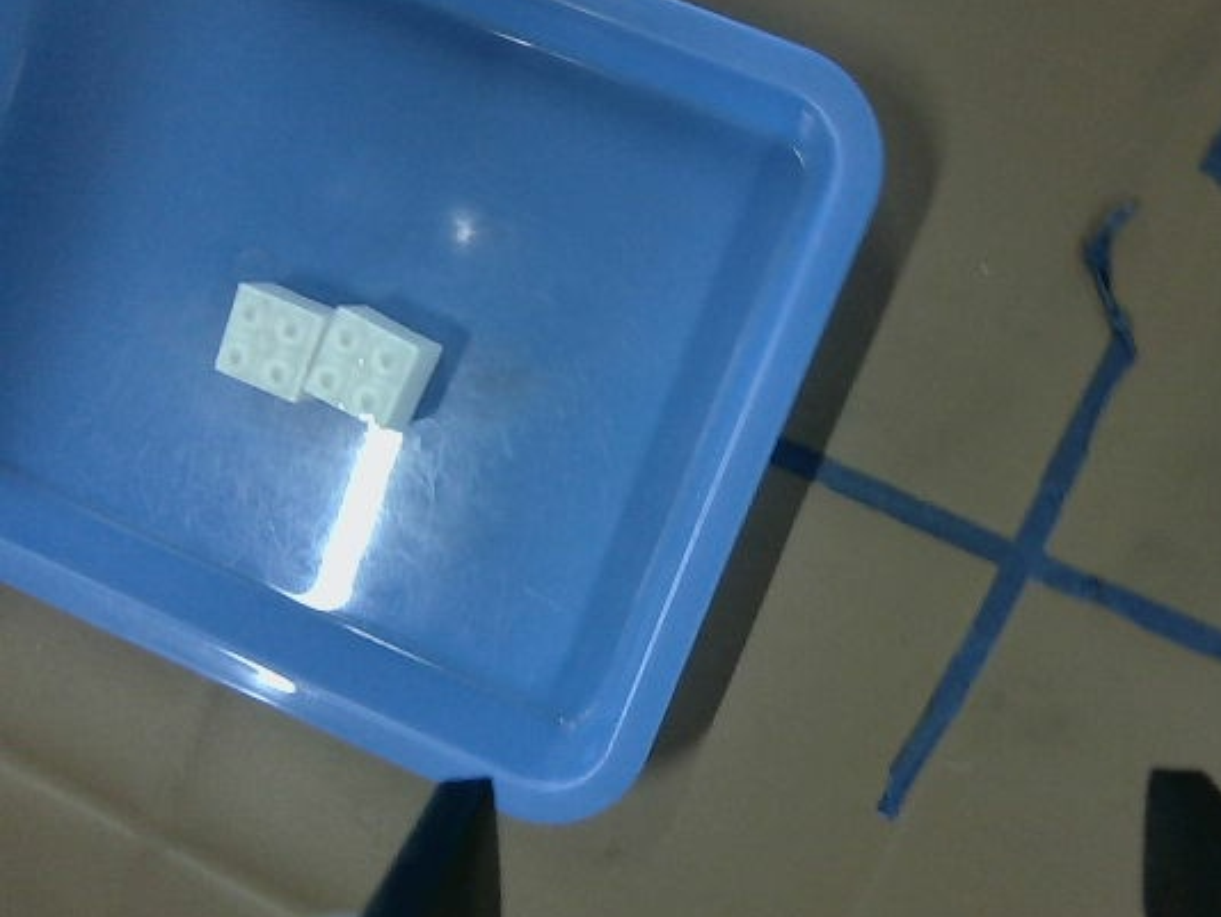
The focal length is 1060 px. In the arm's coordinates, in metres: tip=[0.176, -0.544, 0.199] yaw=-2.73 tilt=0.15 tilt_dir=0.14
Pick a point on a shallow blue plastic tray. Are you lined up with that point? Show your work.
Shallow blue plastic tray: pixel (291, 76)
Spot straight below the gripper: (860, 555)
Error right in the image ≈ -0.195 m
Error up in the image ≈ 0.167 m
Image right, in the arm's axes = (cos(yaw), sin(yaw)) = (cos(-2.73), sin(-2.73)) = (-0.916, -0.400)
Image up, in the arm's axes = (-sin(yaw), cos(yaw)) = (0.400, -0.916)
Move = error right × image right + error up × image up = -0.195 × (-0.916, -0.400) + 0.167 × (0.400, -0.916) = (0.245, -0.075) m
New position = tip + move = (0.176, -0.544) + (0.245, -0.075) = (0.421, -0.619) m
Distance to move = √(0.245² + (-0.075)²) = 0.256 m
Lined up (within 0.02 m)? 0.256 ≥ 0.02, so no
